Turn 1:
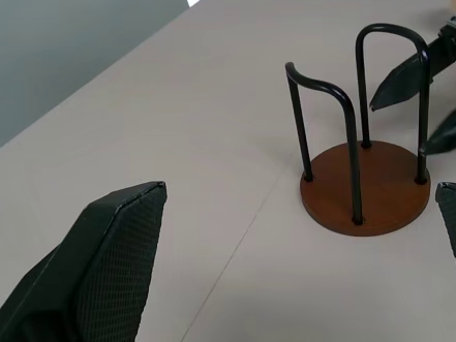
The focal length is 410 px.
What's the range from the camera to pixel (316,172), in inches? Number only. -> 13.5
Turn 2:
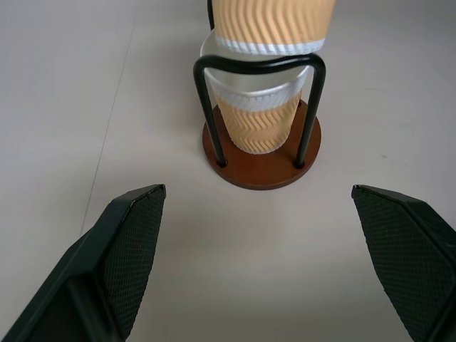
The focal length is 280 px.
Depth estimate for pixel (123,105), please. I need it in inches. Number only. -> 11.6
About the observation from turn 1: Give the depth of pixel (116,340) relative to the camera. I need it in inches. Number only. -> 2.9
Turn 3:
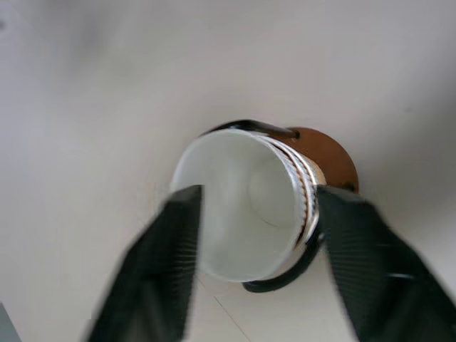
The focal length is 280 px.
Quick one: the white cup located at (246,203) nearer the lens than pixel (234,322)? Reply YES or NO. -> YES
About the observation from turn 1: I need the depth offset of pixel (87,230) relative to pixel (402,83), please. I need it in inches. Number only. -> -9.2
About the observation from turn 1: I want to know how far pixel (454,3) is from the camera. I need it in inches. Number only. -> 17.0
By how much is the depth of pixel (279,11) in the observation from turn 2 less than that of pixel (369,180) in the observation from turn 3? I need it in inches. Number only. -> 4.4
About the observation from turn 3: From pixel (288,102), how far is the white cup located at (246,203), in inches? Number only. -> 3.8
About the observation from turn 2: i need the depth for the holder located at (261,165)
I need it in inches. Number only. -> 9.1
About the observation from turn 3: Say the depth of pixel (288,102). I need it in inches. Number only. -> 9.7
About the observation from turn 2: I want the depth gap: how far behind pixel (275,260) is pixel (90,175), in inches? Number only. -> 1.9
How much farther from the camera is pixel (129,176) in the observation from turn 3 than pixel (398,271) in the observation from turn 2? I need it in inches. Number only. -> 10.6
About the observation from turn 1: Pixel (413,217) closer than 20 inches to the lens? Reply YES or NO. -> YES
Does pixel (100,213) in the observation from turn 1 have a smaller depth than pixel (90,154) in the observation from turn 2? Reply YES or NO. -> YES
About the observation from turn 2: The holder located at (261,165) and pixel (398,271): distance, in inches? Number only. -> 6.2
